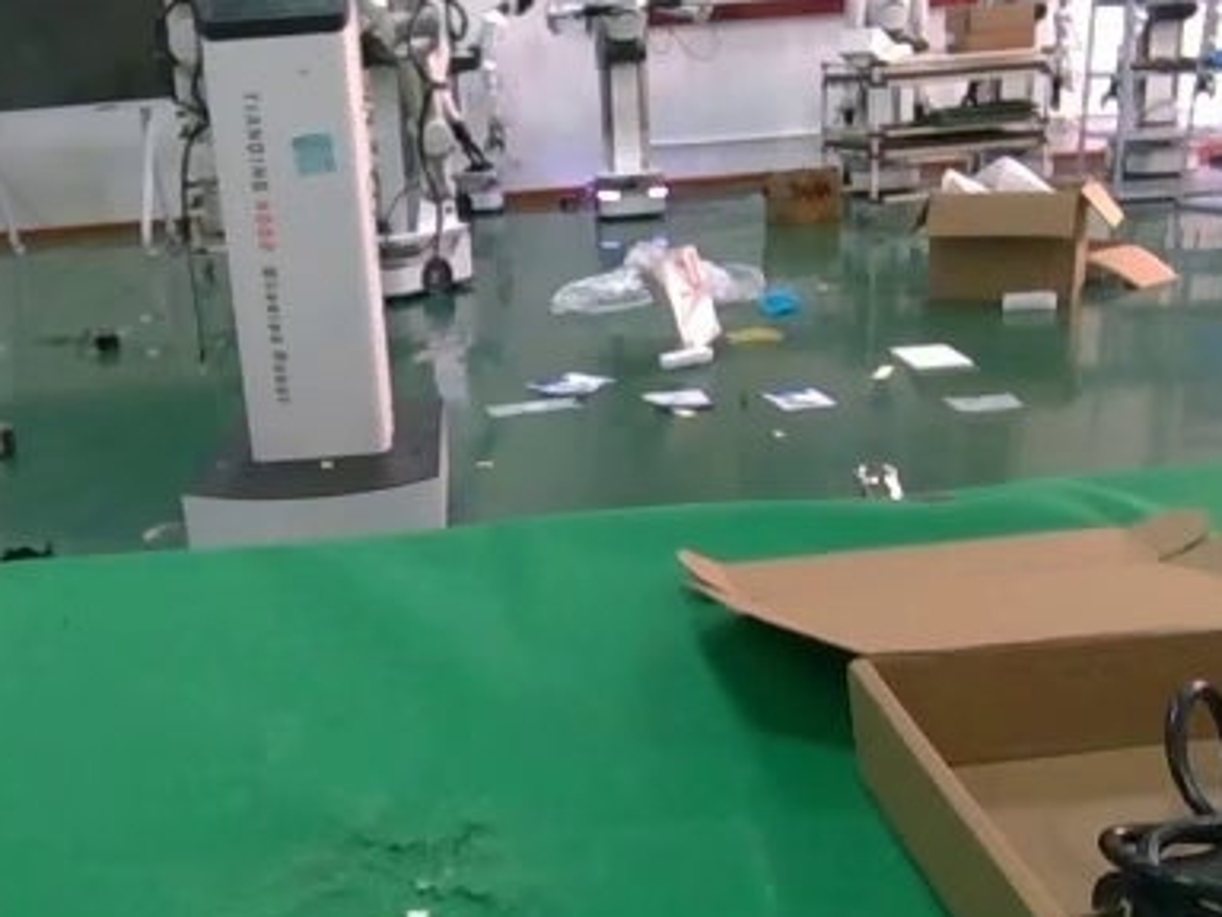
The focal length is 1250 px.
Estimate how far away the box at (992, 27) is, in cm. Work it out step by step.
Actual size ≈ 40.1 cm
Endpoints: (946, 31), (1035, 25)
Size in the image = sqrt((1035 - 946)^2 + (31 - 25)^2) = 89 px
Depth = focal length * actual size / size in the image = 1250 * 40.1 / 89 = 563.2 cm
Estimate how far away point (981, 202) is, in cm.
439.7
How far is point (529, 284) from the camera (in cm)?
502.1
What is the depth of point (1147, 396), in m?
3.334
